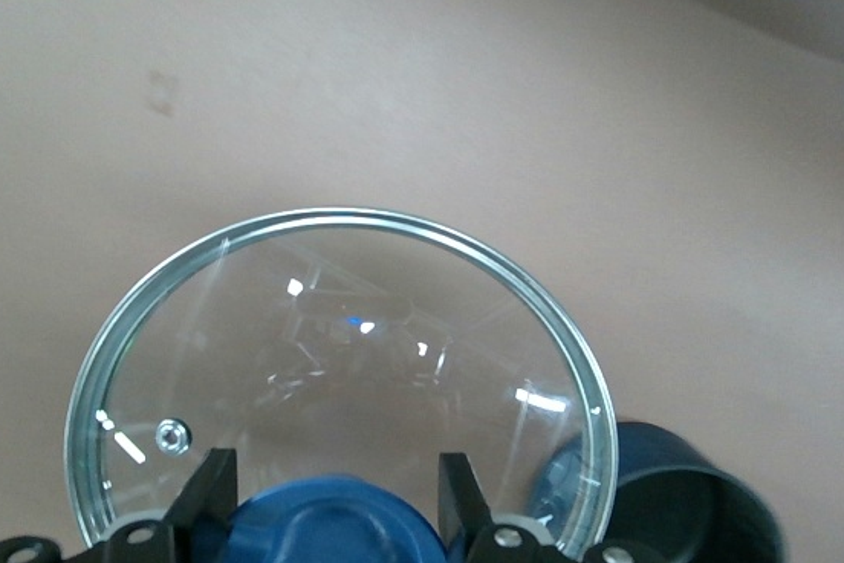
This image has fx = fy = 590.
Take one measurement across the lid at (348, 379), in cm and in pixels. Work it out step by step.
Real span ≈ 16.6 cm
Endpoints: (80, 372), (604, 386)
Span in pixels = √((604 - 80)² + (386 - 372)²) = 524 px
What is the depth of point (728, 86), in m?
0.444
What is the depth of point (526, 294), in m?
0.188
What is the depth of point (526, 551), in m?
0.110
